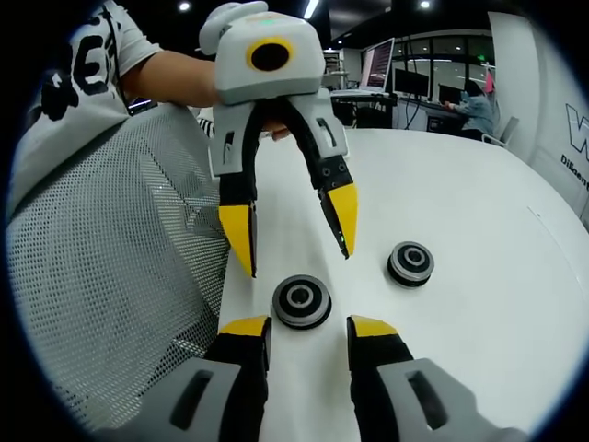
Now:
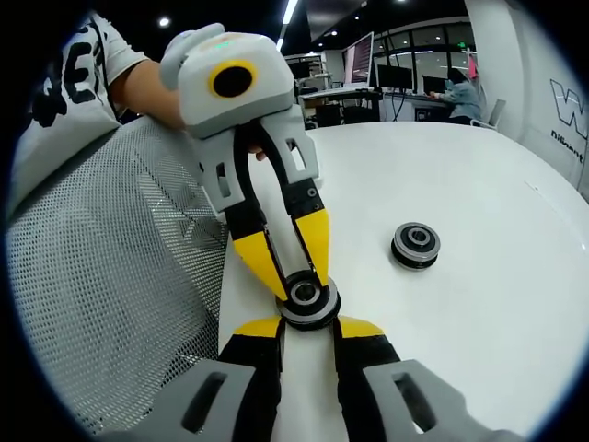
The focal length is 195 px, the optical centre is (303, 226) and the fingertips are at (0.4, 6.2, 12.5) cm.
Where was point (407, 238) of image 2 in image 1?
[403, 257]
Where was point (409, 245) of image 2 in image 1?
[405, 264]
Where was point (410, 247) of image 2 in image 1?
[405, 266]
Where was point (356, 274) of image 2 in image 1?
[355, 285]
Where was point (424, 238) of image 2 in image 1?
[419, 258]
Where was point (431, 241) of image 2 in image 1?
[425, 262]
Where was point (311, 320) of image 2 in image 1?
[304, 322]
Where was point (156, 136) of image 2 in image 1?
[167, 126]
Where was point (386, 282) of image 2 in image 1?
[380, 295]
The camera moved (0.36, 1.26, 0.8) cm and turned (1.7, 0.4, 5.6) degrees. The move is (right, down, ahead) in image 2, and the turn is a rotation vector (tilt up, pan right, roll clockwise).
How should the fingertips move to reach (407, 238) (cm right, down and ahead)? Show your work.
Match in image 1: (403, 257)
Lens distortion: too large to triangulate
Depth ≈ 14.2 cm
Right of the camera ≈ 8.4 cm
Down from the camera ≈ 1.0 cm
Offset = (right, down, depth) - fingertips = (8.4, 1.0, 14.2) - (0.4, 6.2, 12.5) = (8.0, -5.2, 1.7) cm
Between the fingers? no
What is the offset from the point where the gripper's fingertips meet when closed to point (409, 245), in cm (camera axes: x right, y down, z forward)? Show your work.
Match in image 1: (405, 264)
Lens distortion: large, but it has little effect on this depth
Without the rotation = (405, 264) rotated by (-1.7, -0.4, -5.6) degrees = (407, 260)
Parallax in y = 260 - 245 = 15 px
Pixels from centre = 260 - 226 = 34 px
Depth = (focal length × move down - pixels from centre × move ahead) / parallax = (195 × 1.26 - 34 × 0.8) / 15 = (245.7 - 27.2) / 15 = 218.5 / 15 = 14.6 cm
Right of the camera ≈ 8.9 cm
Down from the camera ≈ 1.6 cm
Offset = (right, down, depth) - fingertips = (8.9, 1.6, 14.6) - (0.4, 6.2, 12.5) = (8.5, -4.6, 2.1) cm
Between the fingers? no
